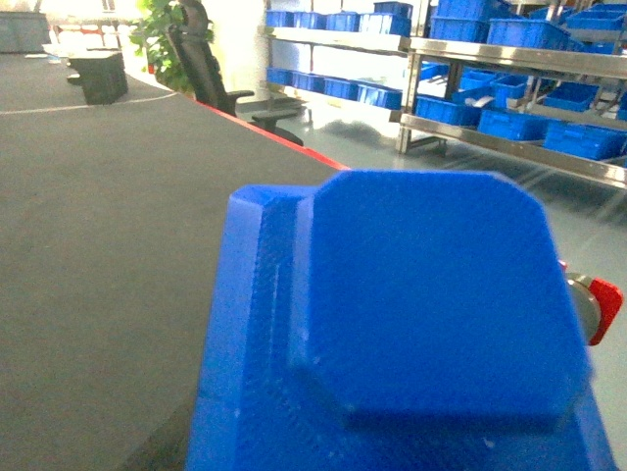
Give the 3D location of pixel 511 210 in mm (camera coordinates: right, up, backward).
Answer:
(31, 6, -65)

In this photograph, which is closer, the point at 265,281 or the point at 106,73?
the point at 265,281

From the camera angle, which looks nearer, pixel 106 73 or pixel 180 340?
pixel 180 340

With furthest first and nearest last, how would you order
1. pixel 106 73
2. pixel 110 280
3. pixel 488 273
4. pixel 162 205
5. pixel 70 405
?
pixel 106 73 > pixel 162 205 > pixel 110 280 > pixel 70 405 > pixel 488 273

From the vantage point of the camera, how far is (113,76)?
125.3cm

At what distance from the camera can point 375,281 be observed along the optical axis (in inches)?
2.36

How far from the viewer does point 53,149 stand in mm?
856

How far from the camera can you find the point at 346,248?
0.061 m

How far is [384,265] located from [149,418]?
311 millimetres

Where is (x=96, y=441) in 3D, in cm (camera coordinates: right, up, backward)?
(-16.4, -14.2, -28.7)

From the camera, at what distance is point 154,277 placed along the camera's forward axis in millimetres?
464

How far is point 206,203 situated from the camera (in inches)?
25.66

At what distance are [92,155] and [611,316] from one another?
0.950 m

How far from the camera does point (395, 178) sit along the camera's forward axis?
66 millimetres

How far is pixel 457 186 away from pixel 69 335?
0.419 meters

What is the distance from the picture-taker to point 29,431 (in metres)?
0.291

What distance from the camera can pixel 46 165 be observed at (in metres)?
0.773

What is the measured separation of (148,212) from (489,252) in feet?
2.060

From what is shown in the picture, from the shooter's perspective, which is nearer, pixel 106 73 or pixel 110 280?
pixel 110 280

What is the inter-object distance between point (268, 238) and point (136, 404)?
0.304 metres

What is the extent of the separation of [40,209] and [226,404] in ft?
2.276

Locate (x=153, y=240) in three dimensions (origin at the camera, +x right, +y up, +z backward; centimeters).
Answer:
(-23.0, 0.6, -54.0)

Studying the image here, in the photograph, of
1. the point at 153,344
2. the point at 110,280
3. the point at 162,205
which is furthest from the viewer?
the point at 162,205
